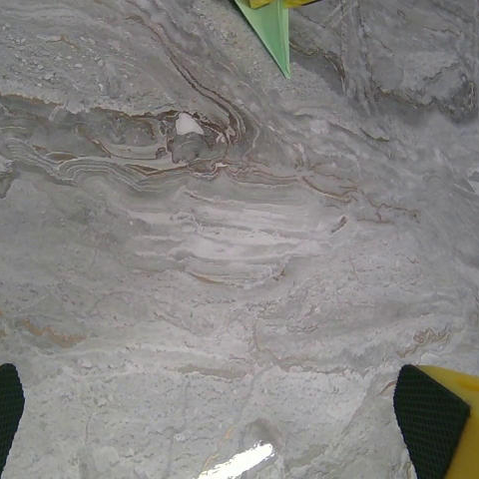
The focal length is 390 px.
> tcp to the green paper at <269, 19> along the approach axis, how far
31.9 centimeters
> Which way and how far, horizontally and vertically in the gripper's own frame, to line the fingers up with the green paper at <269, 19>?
5.3 centimeters right; 9.9 centimeters up
